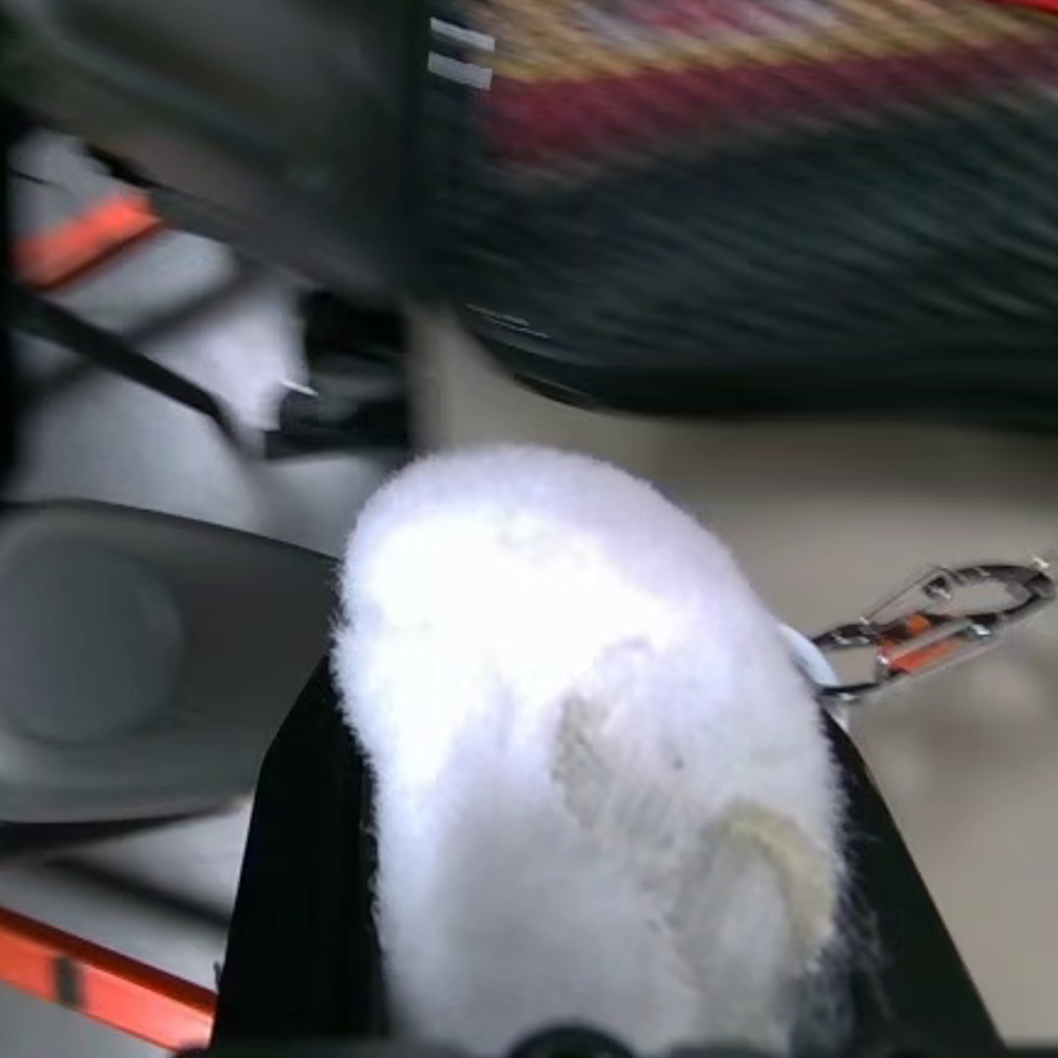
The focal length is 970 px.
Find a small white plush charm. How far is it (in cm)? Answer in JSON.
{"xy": [579, 704], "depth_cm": 6.3}
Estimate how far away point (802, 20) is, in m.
0.142
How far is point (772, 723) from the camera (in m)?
0.065
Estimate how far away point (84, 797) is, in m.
0.262
